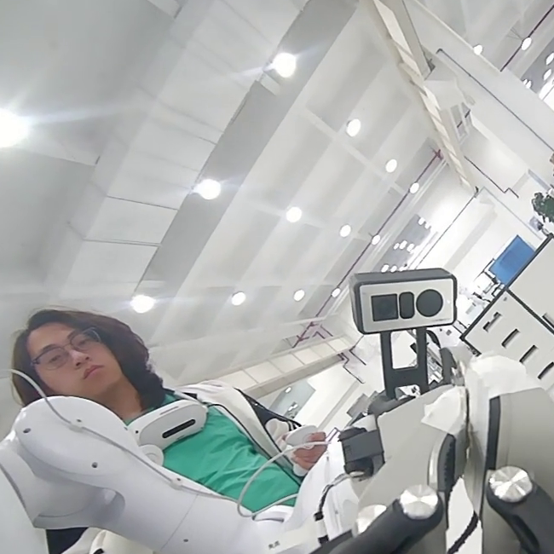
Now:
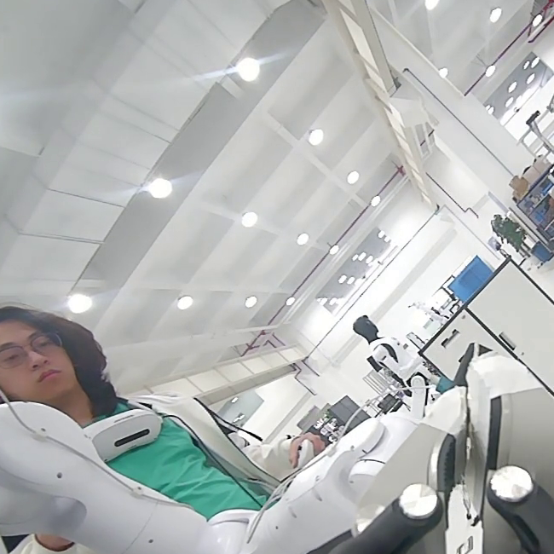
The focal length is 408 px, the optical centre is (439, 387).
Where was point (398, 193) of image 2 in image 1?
[436, 178]
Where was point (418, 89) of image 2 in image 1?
[453, 70]
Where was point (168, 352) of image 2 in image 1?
[222, 348]
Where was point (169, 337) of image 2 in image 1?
[223, 334]
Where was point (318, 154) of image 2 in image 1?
[356, 145]
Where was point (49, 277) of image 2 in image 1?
[114, 280]
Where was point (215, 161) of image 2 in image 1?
[256, 160]
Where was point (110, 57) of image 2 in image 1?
[151, 65]
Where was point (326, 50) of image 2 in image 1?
[359, 38]
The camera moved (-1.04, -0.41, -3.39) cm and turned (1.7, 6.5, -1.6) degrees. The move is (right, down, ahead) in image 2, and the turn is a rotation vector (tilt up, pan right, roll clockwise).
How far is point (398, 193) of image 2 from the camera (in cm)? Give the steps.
In image 1: (436, 178)
Lens distortion: small
With the camera's turn undone = (436, 178) rotated by (-1.7, -6.5, 1.6) degrees = (396, 191)
Parallax in x = 396 - 398 = -2 px, too small to triangulate
Depth by eye ≈ 613.6 cm
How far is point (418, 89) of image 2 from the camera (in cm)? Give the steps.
In image 1: (453, 70)
Lens distortion: too large to triangulate
Depth by eye ≈ 478.2 cm
